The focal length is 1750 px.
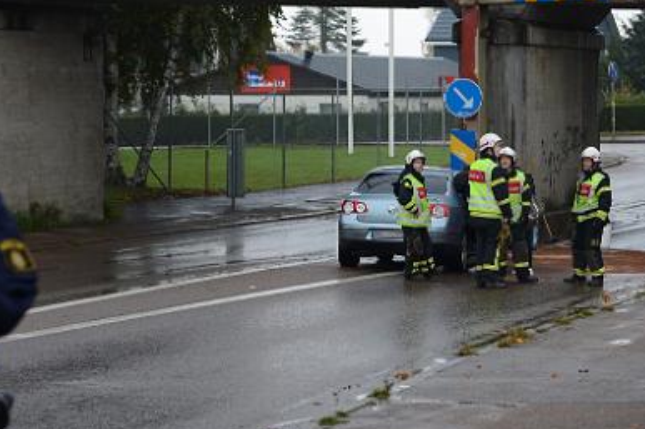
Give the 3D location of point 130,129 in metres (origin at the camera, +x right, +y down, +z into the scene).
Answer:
(-8.33, -3.71, 77.00)

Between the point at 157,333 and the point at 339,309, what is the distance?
9.49 feet

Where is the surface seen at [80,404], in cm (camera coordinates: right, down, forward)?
(-171, 134, 1259)

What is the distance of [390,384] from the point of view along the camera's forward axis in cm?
1319

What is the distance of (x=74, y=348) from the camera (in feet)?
51.8

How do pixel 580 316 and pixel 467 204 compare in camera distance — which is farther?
pixel 467 204

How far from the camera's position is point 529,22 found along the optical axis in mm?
31681

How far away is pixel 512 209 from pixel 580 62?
13847 millimetres

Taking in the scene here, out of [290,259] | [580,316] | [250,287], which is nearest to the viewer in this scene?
[580,316]

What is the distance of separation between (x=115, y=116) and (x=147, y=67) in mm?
2938

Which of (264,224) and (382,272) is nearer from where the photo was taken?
(382,272)

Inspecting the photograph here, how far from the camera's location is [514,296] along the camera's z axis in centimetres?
2080

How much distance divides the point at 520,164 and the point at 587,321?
14.4 meters

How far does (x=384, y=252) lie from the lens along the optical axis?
24.4m

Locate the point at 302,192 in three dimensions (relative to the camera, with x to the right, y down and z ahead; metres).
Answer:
(-0.53, -0.58, 46.68)

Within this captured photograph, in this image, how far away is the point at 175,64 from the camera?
44.3m

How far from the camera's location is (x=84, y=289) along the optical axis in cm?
2175

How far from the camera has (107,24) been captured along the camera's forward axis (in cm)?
4082

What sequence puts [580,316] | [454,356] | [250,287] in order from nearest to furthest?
[454,356]
[580,316]
[250,287]

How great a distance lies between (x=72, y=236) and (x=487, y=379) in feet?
64.4

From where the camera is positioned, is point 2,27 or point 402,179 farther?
point 2,27

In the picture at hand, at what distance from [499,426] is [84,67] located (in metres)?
25.1

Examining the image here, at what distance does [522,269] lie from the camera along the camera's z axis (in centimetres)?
2260
